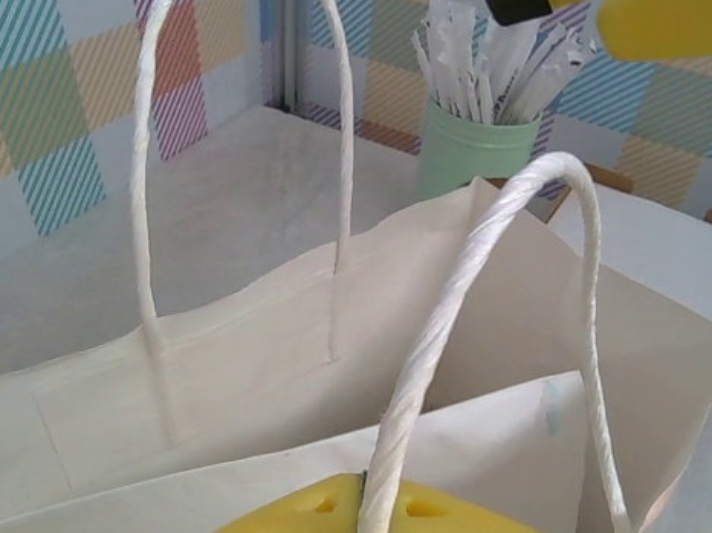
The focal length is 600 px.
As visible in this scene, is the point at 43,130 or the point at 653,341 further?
the point at 43,130

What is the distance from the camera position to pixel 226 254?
1.972 feet

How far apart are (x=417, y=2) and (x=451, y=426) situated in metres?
0.676

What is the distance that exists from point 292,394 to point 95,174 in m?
0.467

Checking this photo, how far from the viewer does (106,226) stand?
24.46 inches

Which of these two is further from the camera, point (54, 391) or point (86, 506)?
point (54, 391)

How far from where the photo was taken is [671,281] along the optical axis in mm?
553

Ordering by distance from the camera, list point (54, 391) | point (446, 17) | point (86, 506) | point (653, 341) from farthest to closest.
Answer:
point (446, 17)
point (653, 341)
point (54, 391)
point (86, 506)

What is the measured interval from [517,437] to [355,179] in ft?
1.807

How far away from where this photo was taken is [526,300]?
0.950 feet

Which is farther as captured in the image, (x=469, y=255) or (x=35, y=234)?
(x=35, y=234)

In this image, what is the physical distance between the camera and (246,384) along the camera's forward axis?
0.820 feet

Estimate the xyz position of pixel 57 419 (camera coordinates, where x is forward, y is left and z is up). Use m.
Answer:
(0.200, 0.100, -0.051)

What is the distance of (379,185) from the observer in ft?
2.356

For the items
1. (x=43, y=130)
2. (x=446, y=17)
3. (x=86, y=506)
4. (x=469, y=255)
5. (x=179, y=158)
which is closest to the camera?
(x=469, y=255)

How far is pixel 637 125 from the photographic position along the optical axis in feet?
2.292

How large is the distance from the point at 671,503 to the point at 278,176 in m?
0.518

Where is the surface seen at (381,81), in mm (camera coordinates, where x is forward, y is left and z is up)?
(832, -35, 254)

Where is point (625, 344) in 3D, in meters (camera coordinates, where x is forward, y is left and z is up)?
(0.240, -0.110, -0.032)

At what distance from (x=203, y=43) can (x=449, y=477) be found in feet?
2.137

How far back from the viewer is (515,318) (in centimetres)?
29.7

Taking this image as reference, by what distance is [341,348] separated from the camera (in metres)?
0.280

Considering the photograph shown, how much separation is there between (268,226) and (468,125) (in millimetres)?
240
